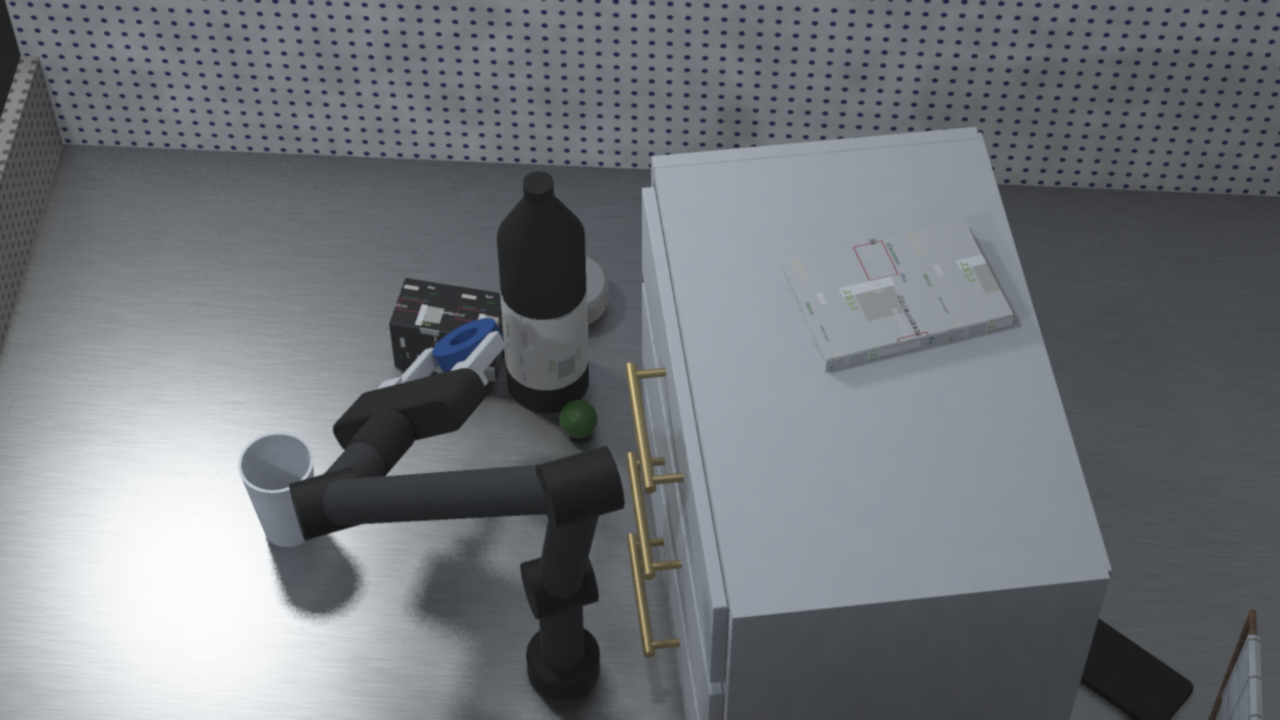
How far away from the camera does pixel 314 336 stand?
8.333 feet

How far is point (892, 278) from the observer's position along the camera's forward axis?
202.3 centimetres

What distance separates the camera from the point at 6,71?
12.105 feet

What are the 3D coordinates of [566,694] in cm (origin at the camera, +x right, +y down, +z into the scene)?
(-7.1, 32.1, 224.5)

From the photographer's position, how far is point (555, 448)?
96.29 inches

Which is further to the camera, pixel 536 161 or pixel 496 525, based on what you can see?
pixel 536 161

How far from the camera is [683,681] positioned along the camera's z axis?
7.246ft

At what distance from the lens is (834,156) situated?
2.135 m

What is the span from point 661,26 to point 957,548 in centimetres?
85.8

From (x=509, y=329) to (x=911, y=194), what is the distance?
0.489 metres

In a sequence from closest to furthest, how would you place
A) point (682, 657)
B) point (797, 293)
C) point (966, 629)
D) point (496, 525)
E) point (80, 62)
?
point (966, 629)
point (797, 293)
point (682, 657)
point (496, 525)
point (80, 62)

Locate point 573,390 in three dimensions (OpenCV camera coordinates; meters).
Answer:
(-0.070, 0.032, 2.460)

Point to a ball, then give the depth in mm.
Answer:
[578, 418], 2425 mm

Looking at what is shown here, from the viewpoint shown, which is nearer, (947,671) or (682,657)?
(947,671)

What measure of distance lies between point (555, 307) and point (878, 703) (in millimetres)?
585

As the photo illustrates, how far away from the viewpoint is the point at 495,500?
195.1 centimetres

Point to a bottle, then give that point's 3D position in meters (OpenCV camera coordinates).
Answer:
(543, 299), at (-0.096, -0.060, 2.328)

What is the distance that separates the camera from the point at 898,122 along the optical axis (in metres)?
2.611

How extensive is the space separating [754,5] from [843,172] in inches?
16.66
